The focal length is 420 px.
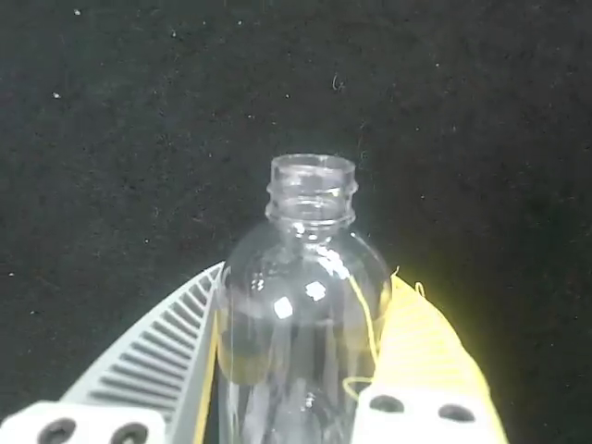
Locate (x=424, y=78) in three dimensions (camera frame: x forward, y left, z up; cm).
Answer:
(15.2, -5.0, 5.0)

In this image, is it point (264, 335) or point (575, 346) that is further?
point (575, 346)

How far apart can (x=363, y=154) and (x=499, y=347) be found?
0.09 m

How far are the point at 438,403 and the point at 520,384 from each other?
0.385 ft

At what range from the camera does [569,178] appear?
15.4cm

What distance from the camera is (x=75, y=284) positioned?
17.3cm

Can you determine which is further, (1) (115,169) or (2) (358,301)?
(1) (115,169)

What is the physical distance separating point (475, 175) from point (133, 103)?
13.1 cm

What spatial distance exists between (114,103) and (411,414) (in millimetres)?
146

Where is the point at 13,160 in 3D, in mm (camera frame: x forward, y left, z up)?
(167, 108, 22)

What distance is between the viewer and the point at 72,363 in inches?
7.04

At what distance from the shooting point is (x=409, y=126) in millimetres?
155

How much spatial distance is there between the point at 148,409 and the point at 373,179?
110mm

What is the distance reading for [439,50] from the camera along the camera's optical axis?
15.1 cm

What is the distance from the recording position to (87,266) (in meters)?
0.17

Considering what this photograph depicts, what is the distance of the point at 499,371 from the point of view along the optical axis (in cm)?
16.7

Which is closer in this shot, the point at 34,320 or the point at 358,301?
the point at 358,301

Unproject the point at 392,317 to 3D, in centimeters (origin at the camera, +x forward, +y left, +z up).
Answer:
(10.9, -2.8, -2.6)

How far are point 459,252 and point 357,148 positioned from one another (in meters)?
0.06

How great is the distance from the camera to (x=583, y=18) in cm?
14.6

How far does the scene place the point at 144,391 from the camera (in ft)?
0.28
